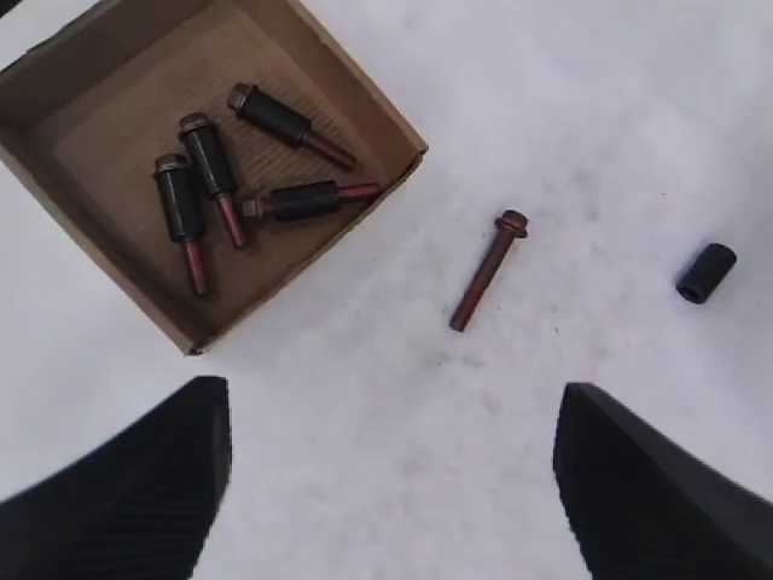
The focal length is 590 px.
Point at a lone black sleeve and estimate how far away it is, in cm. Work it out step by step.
Pixel: (705, 272)
Edge pixels: (685, 299), (725, 247)
Apparent size = √((725 − 685)² + (299 − 247)²) = 66 px
Actual size ≈ 3.8 cm
Distance = focal length × actual size / apparent size = 590 × 3.8 / 66 = 34.0 cm
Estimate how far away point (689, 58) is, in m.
0.381
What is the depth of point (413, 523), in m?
0.309
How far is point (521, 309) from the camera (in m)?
0.337
